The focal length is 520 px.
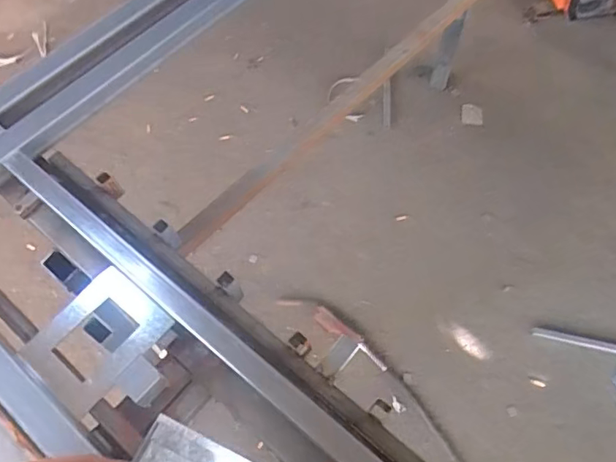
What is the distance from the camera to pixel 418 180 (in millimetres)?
1619

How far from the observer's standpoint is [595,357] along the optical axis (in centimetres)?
136.5

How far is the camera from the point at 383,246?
150.9 cm

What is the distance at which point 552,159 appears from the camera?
1648 millimetres

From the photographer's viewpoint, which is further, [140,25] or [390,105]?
[390,105]

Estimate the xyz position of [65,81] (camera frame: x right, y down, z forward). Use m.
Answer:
(-0.383, -0.236, 0.826)

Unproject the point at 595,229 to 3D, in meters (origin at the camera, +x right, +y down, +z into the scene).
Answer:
(0.844, -0.005, 1.536)

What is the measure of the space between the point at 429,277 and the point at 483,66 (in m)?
0.87

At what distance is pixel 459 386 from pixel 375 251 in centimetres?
42.5

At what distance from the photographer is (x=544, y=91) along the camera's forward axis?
1781 mm

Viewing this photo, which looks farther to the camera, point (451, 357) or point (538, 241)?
point (538, 241)

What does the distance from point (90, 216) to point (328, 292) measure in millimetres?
854

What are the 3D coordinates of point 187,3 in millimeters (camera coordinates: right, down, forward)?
(-204, -386, 887)

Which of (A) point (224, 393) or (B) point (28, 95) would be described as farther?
(B) point (28, 95)

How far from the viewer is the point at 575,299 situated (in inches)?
56.29

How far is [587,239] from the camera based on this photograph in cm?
151.3

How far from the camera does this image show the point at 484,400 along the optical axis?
1335 mm

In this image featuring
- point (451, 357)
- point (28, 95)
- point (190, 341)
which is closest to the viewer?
point (190, 341)

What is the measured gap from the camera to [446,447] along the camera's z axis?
1296 mm

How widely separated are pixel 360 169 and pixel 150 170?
2.258 ft

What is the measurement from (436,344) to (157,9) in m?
1.03

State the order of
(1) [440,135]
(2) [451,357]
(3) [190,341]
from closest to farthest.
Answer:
(3) [190,341] → (2) [451,357] → (1) [440,135]

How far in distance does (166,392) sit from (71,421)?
107mm
